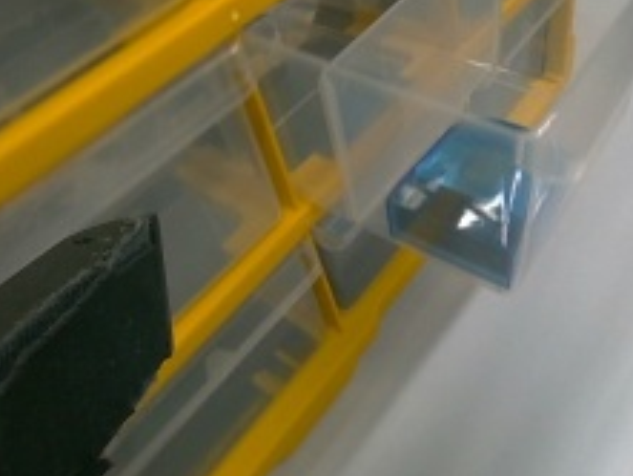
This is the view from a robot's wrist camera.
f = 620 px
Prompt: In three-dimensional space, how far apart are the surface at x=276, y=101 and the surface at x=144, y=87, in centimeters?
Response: 5.1 centimeters

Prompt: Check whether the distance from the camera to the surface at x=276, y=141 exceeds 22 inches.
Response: No

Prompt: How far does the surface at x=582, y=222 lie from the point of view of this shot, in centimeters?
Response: 36.6 centimeters

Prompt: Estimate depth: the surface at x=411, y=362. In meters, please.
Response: 0.337 meters

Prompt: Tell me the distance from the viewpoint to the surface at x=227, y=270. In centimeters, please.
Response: 24.0 centimeters

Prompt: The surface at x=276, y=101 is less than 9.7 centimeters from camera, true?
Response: No

